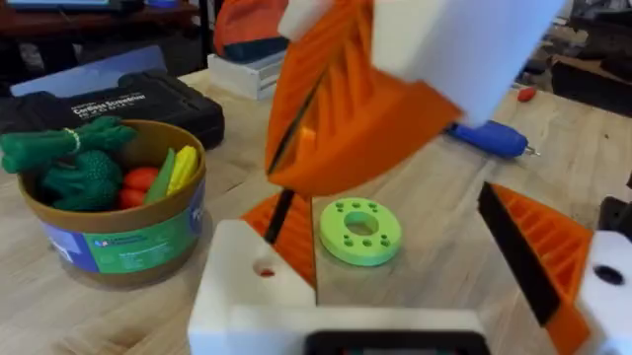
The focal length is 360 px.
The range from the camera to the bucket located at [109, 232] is 10.3 inches.
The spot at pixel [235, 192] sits 17.1 inches from the camera.
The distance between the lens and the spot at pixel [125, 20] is 52.1 inches.
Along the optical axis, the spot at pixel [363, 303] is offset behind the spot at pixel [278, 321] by 9.0 inches.
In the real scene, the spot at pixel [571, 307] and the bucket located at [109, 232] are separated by 10.8 inches, point to point.
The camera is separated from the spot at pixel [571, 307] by 3.4 inches.
